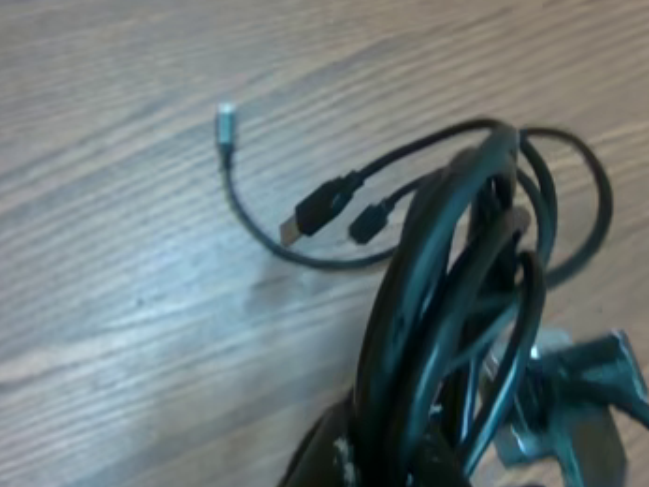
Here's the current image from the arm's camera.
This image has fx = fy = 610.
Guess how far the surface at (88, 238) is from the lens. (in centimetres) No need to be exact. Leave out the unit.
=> 37
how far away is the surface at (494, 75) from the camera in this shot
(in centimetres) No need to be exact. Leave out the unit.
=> 44
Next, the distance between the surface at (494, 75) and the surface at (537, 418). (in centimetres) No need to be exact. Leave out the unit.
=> 33
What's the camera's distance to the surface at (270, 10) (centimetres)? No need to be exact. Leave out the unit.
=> 41
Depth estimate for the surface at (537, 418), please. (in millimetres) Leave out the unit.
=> 167
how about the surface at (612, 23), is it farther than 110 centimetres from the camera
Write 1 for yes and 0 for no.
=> 0
